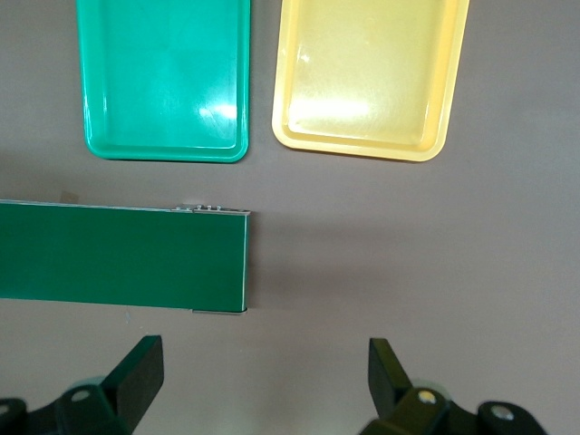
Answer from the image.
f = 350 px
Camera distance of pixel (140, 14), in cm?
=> ~52.8 cm
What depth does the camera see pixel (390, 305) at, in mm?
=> ~601 mm
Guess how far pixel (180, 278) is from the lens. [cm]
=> ~52.4 cm
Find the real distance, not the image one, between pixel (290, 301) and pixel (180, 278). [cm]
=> ~18.8 cm
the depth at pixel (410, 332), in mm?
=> ~609 mm
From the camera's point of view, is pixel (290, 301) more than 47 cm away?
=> yes
